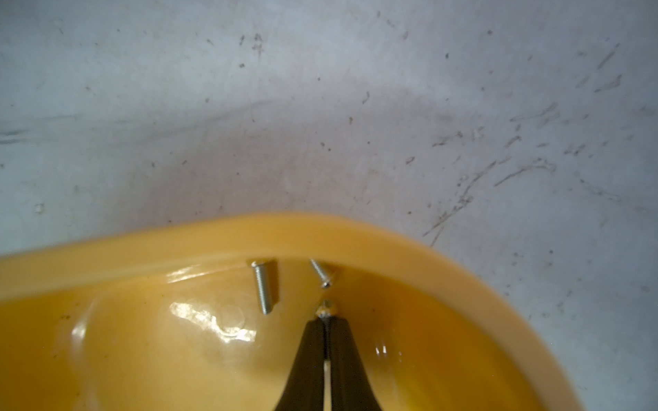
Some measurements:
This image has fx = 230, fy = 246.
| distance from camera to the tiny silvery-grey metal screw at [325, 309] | 99 mm |
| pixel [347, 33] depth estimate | 94 mm |
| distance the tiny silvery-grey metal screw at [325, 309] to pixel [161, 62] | 116 mm |
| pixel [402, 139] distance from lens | 98 mm |
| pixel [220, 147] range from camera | 96 mm |
